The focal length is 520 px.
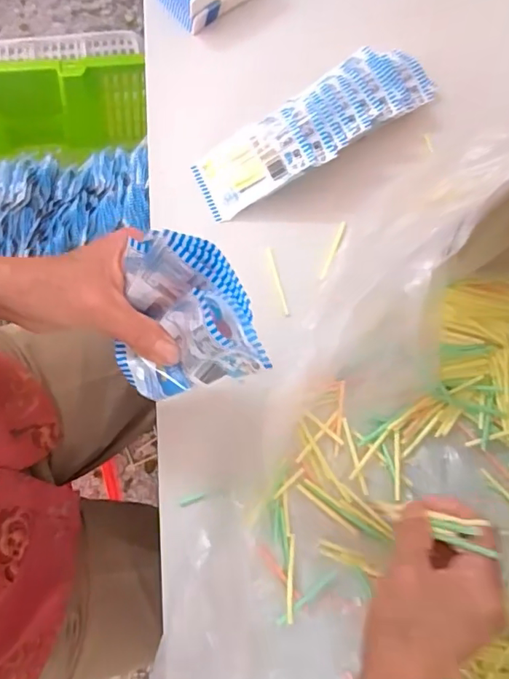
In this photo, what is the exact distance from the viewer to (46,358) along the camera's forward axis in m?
0.526

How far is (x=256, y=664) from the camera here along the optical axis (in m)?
0.395

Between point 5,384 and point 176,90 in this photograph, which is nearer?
point 5,384

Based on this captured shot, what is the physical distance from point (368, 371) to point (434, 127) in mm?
272

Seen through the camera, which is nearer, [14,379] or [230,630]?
[230,630]

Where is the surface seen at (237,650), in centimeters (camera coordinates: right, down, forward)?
(-1.6, 23.1, 39.4)

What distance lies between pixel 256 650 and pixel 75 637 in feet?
0.612

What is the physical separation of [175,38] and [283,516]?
496 mm

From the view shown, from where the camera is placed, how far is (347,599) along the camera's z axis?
0.425m

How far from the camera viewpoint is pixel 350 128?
19.25 inches

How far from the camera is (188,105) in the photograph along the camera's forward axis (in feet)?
1.816

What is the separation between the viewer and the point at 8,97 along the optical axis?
737mm

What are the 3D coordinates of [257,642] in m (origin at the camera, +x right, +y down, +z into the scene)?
(-0.001, 0.226, 0.399)

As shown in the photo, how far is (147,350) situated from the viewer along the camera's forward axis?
0.300 meters

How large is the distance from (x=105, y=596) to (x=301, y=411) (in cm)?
27.4

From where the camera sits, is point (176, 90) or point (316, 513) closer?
point (316, 513)

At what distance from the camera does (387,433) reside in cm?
46.0

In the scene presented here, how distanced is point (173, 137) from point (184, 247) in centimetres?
36.4

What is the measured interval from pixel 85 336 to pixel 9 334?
7.9 centimetres

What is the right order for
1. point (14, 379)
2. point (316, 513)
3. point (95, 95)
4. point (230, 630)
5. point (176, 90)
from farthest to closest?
point (95, 95) → point (176, 90) → point (14, 379) → point (316, 513) → point (230, 630)

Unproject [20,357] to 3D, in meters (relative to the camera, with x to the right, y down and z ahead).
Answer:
(-0.243, 0.018, 0.505)

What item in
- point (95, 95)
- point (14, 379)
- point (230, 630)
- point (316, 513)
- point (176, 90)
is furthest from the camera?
point (95, 95)

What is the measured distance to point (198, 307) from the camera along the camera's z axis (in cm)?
26.2
